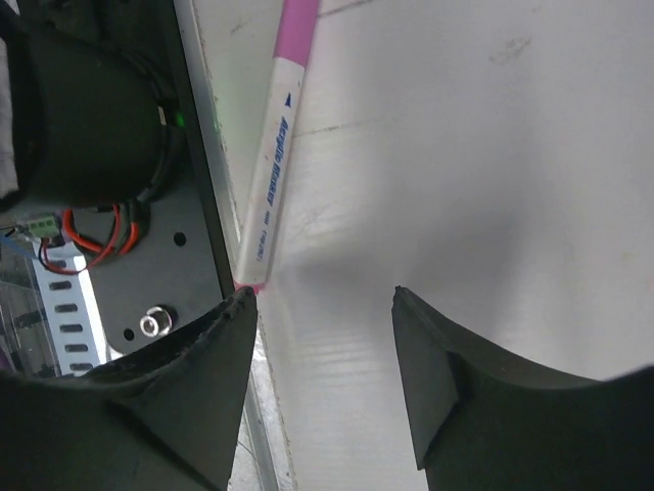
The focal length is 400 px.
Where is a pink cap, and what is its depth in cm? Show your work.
Position in the image: (293, 35)
Edges: (279, 27), (313, 33)
Apparent span = √((313 − 279)² + (33 − 27)²) = 35 px
True span ≈ 1.3 cm
Depth = focal length × true span / apparent span = 400 × 1.3 / 35 = 14.9 cm
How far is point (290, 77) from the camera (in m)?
0.148
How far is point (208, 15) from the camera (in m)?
0.156
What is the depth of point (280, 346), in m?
0.172
